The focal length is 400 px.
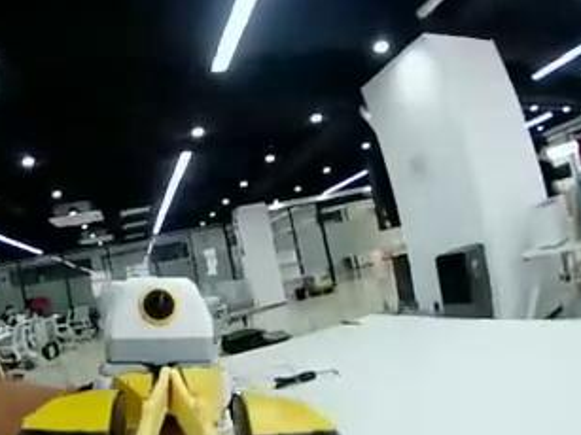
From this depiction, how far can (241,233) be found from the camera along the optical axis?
5.40 meters

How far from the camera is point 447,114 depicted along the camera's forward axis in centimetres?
291.0

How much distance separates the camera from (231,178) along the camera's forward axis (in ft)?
16.79

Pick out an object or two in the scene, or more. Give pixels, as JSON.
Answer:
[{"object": "white table", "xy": [530, 417]}]

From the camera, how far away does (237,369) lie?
4.888 ft

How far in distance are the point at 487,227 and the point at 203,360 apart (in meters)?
2.90

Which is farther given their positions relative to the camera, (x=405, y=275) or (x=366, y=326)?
(x=405, y=275)

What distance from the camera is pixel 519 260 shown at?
8.997 ft

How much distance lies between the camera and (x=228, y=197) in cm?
526.2

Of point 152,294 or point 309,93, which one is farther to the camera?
point 309,93

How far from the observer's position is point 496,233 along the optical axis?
2.72 metres

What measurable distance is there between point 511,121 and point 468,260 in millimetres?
1350

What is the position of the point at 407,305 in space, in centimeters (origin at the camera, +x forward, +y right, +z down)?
(370.0, 117.2, 82.7)

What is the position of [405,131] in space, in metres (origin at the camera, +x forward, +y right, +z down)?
(3.376, 1.050, -0.737)

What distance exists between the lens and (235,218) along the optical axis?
5.50 metres

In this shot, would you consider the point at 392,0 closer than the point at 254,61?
Yes

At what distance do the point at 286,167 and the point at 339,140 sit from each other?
2.589 ft

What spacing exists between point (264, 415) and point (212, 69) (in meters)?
2.94
